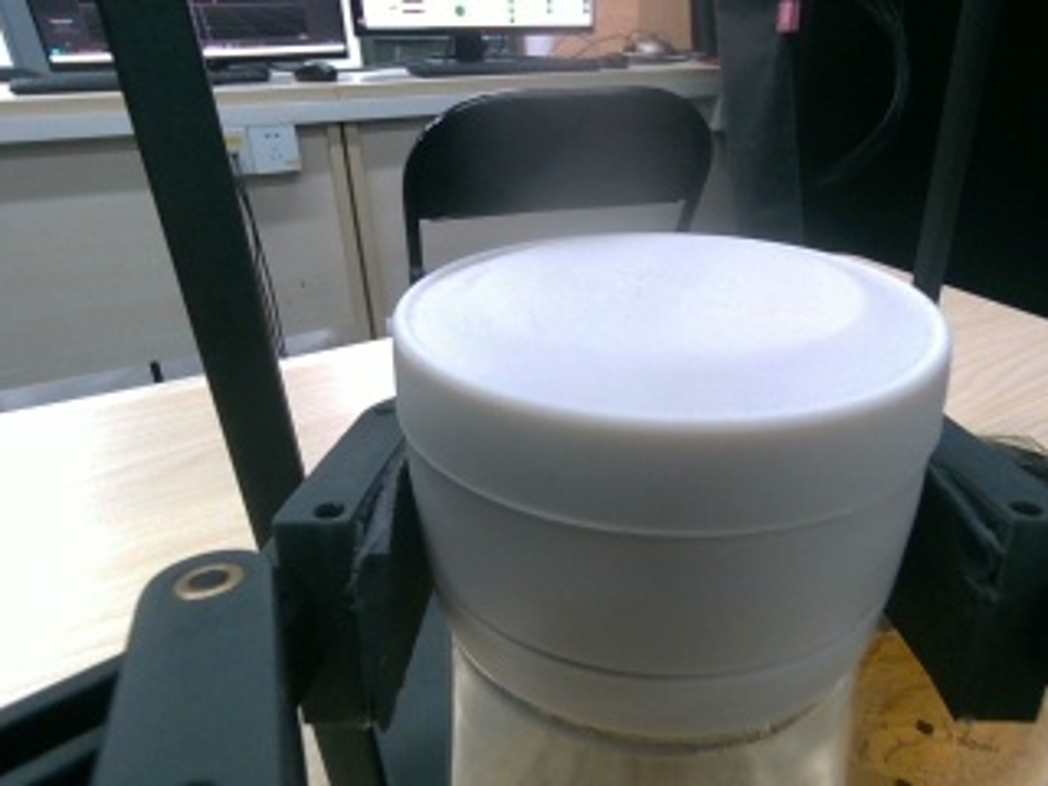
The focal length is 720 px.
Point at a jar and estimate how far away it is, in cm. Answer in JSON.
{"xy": [669, 476], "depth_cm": 5.6}
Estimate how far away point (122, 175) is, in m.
1.250
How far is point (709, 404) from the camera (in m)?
0.057
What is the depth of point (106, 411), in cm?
43.9
